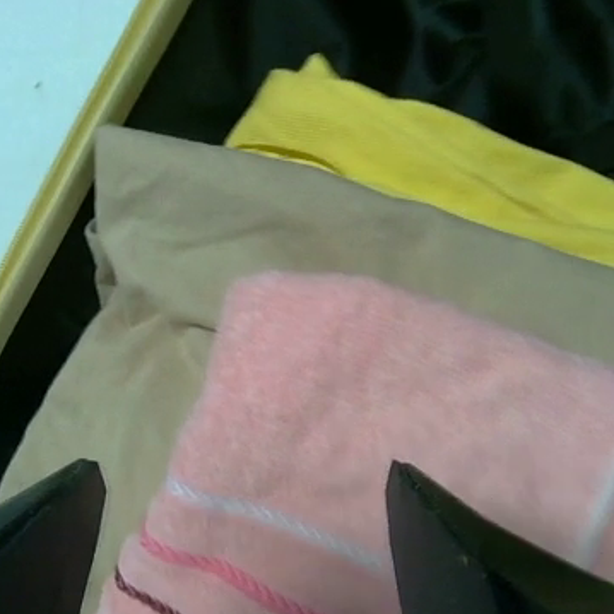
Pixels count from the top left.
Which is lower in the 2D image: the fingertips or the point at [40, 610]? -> The point at [40, 610]
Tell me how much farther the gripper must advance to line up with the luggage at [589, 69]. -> 258 mm
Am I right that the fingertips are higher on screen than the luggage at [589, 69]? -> No
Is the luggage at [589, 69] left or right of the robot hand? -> Right
